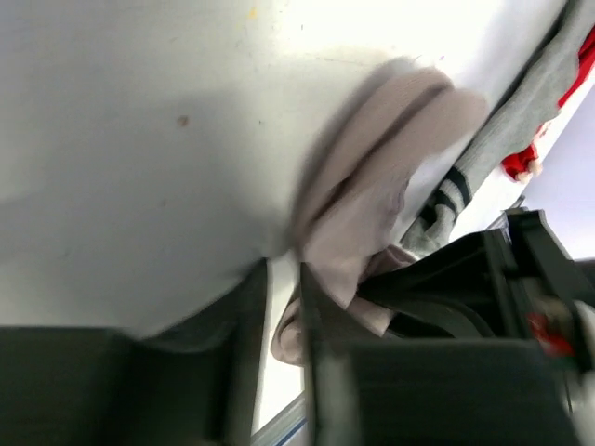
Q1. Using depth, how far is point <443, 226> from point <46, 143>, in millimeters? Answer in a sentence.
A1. From point <443, 226> to point <46, 143> it is 241 millimeters.

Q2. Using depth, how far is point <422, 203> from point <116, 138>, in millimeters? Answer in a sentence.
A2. From point <422, 203> to point <116, 138> it is 219 millimeters.

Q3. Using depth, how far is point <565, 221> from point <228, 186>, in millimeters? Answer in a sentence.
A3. From point <565, 221> to point <228, 186> it is 696 millimeters.

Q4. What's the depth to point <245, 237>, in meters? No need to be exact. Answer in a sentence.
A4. The camera sees point <245, 237> at a depth of 0.13 meters.

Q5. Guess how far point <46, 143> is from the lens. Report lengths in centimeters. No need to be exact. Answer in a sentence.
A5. The distance from the camera to point <46, 143> is 7 centimeters.

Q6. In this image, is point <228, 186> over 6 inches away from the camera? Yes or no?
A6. No

